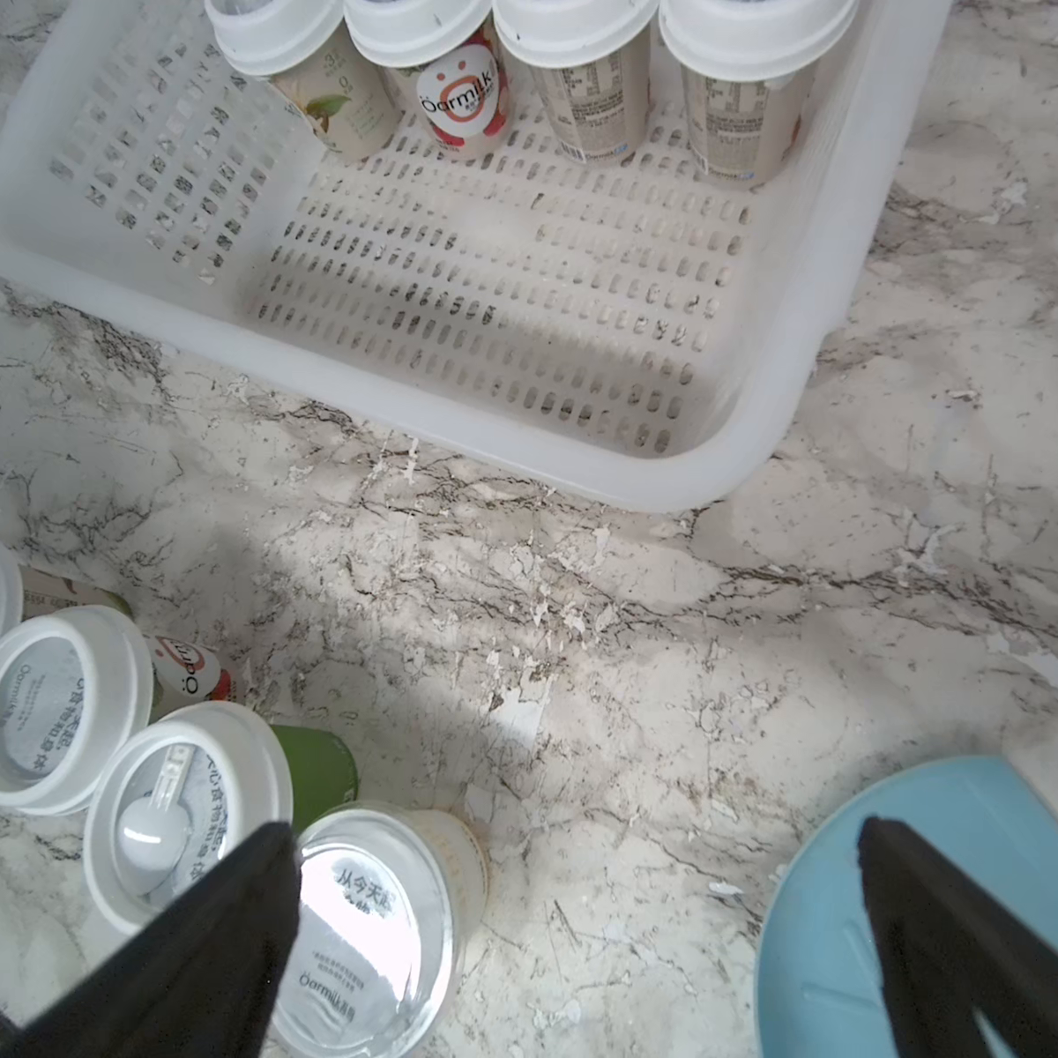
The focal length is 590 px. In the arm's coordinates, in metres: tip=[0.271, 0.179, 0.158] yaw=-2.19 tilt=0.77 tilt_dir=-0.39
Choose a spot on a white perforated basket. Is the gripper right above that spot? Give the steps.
White perforated basket: at (448, 429)
Where the gripper would land: (650, 771)
Gap right in the picture ≈ -0.047 m
Gap up in the picture ≈ 0.095 m
Picture right, in the arm's axes = (cos(yaw), sin(yaw)) = (cos(-2.19), sin(-2.19)) = (-0.580, -0.814)
Picture up, in the arm's axes = (-sin(yaw), cos(yaw)) = (0.814, -0.580)
Move = gap right · picture right + gap up · picture up = -0.047 · (-0.580, -0.814) + 0.095 · (0.814, -0.580) = (0.105, -0.017) m
Goal = tip + move = (0.271, 0.179) + (0.105, -0.017) = (0.376, 0.162) m
Distance to move = √(0.105² + (-0.017)²) = 0.106 m
Lined up (within 0.02 m)? 0.106 ≥ 0.02, so no
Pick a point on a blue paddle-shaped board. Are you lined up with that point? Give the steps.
Blue paddle-shaped board: at (1046, 879)
Where the gripper would land: (650, 771)
Gap right in the picture ≈ 0.132 m
Gap up in the picture ≈ -0.027 m
Picture right, in the arm's axes = (cos(yaw), sin(yaw)) = (cos(-2.19), sin(-2.19)) = (-0.580, -0.814)
Picture up, in the arm's axes = (-sin(yaw), cos(yaw)) = (0.814, -0.580)
Move = gap right · picture right + gap up · picture up = 0.132 · (-0.580, -0.814) + (-0.027) · (0.814, -0.580) = (-0.099, -0.092) m
Goal = tip + move = (0.271, 0.179) + (-0.099, -0.092) = (0.172, 0.087) m
Distance to move = √((-0.099)² + (-0.092)²) = 0.135 m
Lined up (within 0.02 m)? 0.135 ≥ 0.02, so no
